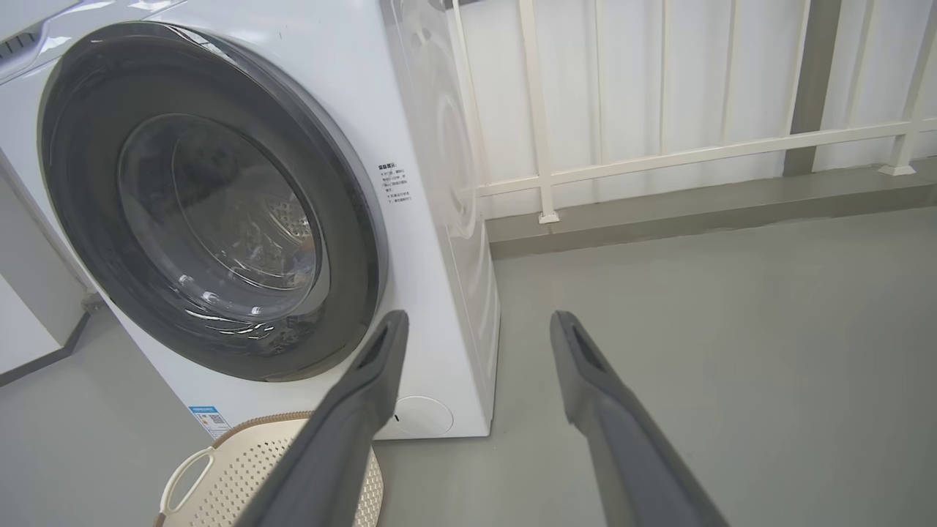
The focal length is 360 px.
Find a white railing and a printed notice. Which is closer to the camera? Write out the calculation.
White railing: pixel (603, 170), depth ~ 114.6 cm
Printed notice: pixel (395, 184), depth ~ 40.6 cm
Compare the depths: 40.6 < 114.6
Answer: printed notice
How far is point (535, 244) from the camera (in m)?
1.19
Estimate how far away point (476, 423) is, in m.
0.57
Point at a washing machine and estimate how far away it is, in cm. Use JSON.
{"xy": [236, 145], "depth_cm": 43.3}
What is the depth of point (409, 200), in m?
0.41
